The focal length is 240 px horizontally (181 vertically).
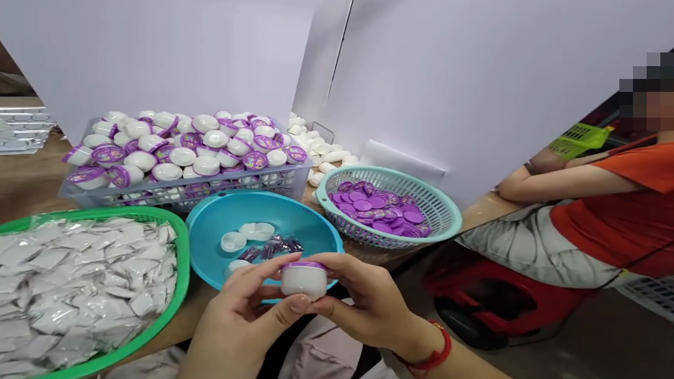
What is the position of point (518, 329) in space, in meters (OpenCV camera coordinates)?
(0.735, 0.770, 1.158)

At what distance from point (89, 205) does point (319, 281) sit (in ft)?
1.26

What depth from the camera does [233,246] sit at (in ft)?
1.36

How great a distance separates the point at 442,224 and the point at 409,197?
0.13 metres

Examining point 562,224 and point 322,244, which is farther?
point 562,224

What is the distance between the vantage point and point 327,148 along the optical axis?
779 mm

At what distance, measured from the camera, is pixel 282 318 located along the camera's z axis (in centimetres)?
18.1

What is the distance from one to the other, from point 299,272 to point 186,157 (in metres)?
0.31

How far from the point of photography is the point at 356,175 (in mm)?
774

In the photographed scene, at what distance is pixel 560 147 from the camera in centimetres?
126.0

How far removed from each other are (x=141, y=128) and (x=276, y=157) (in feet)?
0.78

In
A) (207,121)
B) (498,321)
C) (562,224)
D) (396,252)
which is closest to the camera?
(207,121)

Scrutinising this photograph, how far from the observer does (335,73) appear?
0.76 m

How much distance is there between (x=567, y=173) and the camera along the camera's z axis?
30.99 inches

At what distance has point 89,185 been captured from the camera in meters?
0.28

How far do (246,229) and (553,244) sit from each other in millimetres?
975

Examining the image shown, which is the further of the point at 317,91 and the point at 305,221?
the point at 317,91

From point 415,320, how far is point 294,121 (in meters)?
0.83

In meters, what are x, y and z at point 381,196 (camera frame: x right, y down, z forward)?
(0.112, 0.024, 0.653)

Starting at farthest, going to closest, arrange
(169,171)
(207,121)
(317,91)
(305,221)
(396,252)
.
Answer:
(317,91)
(396,252)
(305,221)
(207,121)
(169,171)

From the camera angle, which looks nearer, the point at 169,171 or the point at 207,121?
the point at 169,171

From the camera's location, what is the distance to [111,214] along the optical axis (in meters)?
0.32

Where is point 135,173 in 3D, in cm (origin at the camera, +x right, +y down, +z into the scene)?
(-29.7, -3.2, 30.5)
